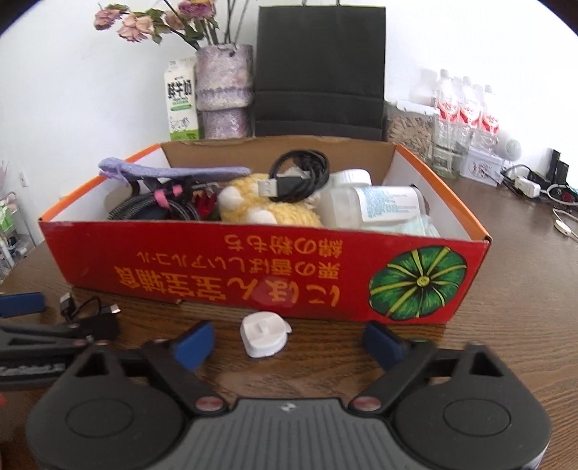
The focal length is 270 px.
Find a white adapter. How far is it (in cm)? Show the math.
Location: (264, 334)
Edge pixels: (242, 341), (289, 325)
Size in the image = √((289 − 242)² + (341 − 325)²) = 50 px
Physical size ≈ 2.9 cm
Distance from the camera = focal length × physical size ÷ size in the image = 270 × 2.9 ÷ 50 = 15.7 cm
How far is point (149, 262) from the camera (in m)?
0.15
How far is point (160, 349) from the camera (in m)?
0.08
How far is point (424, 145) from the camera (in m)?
0.46
